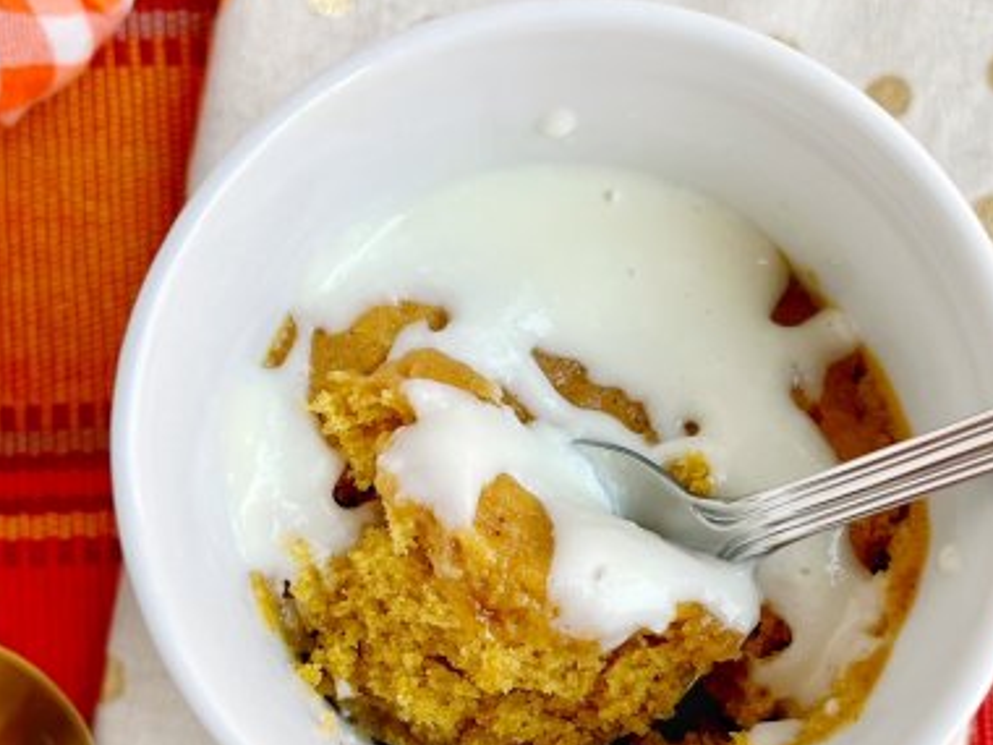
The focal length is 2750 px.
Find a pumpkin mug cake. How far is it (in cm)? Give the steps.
Location: (518, 521)
Edge pixels: (299, 301), (858, 704)
Apparent size = sqrt((858 - 299)^2 + (704 - 301)^2) = 689 px
Actual size: about 8.3 cm
Depth = focal length * actual size / apparent size = 2750 * 8.3 / 689 = 33.1 cm
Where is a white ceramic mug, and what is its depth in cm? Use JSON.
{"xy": [834, 236], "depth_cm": 32.7}
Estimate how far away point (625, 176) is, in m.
0.34
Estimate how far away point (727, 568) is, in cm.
32.7
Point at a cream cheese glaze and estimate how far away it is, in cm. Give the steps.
Location: (633, 338)
Edge pixels: (262, 317), (879, 584)
Apparent size = sqrt((879 - 262)^2 + (584 - 317)^2) = 672 px
Actual size: about 8.1 cm
Depth = focal length * actual size / apparent size = 2750 * 8.1 / 672 = 33.1 cm
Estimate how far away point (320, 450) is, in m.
0.33
